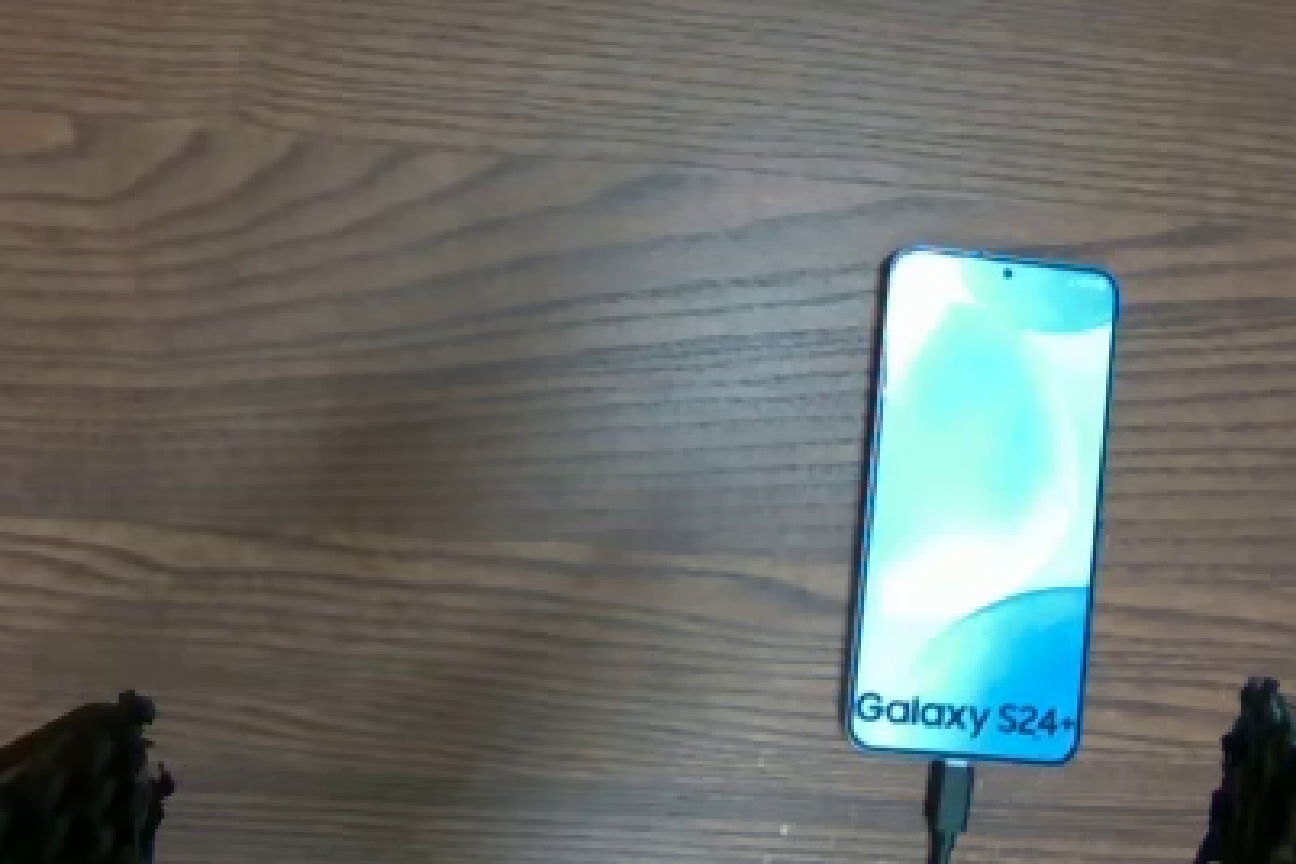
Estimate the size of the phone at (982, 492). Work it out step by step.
Physical span ≈ 15.6 cm
Opposite edges: (959, 756), (1004, 258)
Span in pixels = √((1004 − 959)² + (756 − 258)²) = 500 px
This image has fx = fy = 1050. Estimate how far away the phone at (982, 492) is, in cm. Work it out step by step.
Depth = focal length × physical span / span in pixels = 1050 × 15.6 / 500 = 32.8 cm
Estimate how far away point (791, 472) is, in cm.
33.1
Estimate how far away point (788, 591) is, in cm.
32.9
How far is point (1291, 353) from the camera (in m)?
0.34
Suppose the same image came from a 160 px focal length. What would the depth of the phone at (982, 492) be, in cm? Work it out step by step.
Depth = focal length × physical span / span in pixels = 160 × 15.6 / 500 = 5.0 cm
